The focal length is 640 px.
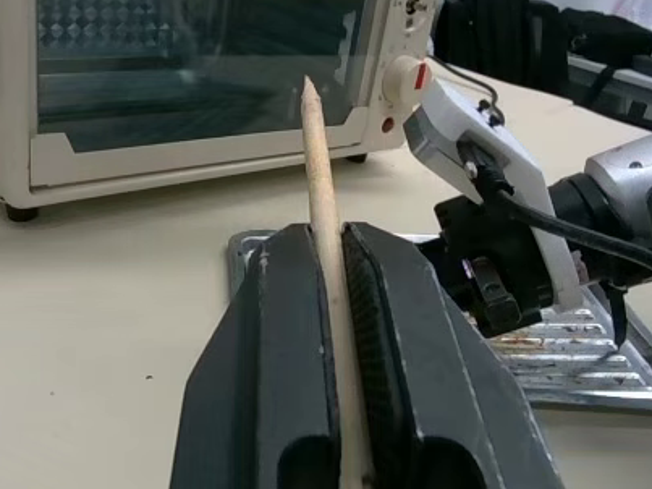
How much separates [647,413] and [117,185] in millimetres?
315

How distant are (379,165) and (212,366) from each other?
489mm

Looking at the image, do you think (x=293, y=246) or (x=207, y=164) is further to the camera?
(x=207, y=164)

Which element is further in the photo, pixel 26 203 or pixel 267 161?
pixel 267 161

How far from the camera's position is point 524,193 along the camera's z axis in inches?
10.68

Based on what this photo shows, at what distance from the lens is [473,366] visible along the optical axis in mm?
69

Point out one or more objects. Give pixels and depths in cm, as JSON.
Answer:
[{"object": "wooden skewer", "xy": [324, 221], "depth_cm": 10.2}]

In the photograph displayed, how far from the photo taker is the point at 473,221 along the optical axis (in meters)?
0.290

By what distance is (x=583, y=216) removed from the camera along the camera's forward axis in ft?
0.970

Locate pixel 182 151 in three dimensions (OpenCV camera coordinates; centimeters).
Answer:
(-9.3, -6.0, 40.5)

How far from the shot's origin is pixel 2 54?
305mm

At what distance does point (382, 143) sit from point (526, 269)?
249 mm

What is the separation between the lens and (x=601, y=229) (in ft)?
0.961

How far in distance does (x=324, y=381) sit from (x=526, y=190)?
0.736ft

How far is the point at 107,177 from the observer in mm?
384

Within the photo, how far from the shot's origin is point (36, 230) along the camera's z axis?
0.371 metres

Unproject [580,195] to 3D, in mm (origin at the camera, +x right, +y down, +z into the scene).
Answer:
(116, -23, 300)

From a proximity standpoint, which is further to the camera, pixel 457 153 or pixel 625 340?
pixel 625 340
